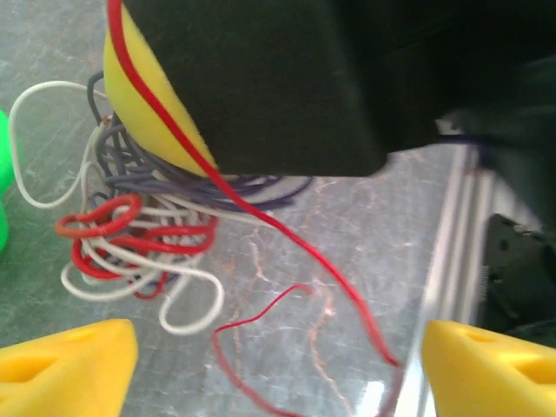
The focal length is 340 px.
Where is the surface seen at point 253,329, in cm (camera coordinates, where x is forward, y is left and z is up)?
(26.3, 1.6, -9.3)

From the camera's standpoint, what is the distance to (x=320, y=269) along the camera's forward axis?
30.4cm

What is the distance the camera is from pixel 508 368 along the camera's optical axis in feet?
0.214

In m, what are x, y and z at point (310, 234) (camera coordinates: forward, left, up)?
(0.323, -0.035, -0.024)

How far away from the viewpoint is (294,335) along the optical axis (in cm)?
26.7

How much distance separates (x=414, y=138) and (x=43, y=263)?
0.282 metres

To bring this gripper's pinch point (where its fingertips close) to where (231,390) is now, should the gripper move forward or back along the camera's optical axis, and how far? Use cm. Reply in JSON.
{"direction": "forward", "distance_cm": 14.2}

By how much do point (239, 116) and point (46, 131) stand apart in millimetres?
340

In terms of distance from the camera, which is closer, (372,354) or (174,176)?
(174,176)

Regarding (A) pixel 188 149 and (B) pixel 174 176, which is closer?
(A) pixel 188 149

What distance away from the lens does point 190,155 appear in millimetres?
71

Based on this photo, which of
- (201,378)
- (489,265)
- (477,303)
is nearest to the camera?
(201,378)

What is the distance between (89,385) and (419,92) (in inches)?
3.52

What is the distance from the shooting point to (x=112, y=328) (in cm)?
8.4

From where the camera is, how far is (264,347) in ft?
0.844

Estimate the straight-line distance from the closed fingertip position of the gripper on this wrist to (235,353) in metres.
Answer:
0.175

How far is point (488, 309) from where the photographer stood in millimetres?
314

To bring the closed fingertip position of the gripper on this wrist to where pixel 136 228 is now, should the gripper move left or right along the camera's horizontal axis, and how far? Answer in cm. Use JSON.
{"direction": "left", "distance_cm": 4.1}

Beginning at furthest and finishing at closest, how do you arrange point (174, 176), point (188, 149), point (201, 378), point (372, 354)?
point (372, 354) → point (201, 378) → point (174, 176) → point (188, 149)

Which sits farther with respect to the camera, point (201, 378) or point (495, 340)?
point (201, 378)

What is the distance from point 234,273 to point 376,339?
5.09 inches

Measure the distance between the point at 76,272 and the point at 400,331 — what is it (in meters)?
0.264

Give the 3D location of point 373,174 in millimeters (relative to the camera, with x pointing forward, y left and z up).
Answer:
(65, -19, 7)

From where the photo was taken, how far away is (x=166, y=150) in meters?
0.077

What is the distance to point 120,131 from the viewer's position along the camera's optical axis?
104 millimetres

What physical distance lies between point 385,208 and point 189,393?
0.254 meters

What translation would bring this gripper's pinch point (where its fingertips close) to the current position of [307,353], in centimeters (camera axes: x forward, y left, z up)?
(16.8, -2.4, -7.6)
